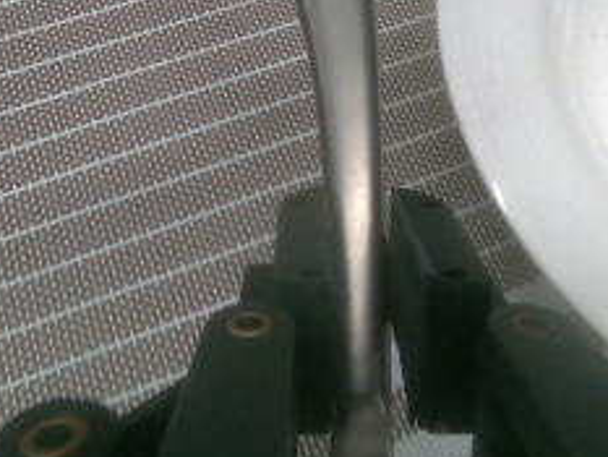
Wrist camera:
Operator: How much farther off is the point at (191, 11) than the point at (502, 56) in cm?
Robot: About 3.6 centimetres.
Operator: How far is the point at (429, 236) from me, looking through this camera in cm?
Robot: About 8.3 centimetres.
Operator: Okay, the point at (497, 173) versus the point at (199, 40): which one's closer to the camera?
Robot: The point at (497, 173).
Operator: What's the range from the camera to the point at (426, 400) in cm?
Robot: About 7.7 centimetres.
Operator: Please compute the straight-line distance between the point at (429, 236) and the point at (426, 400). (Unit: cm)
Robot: About 2.3 centimetres.
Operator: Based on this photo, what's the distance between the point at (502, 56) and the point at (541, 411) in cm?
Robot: About 10.5 centimetres.
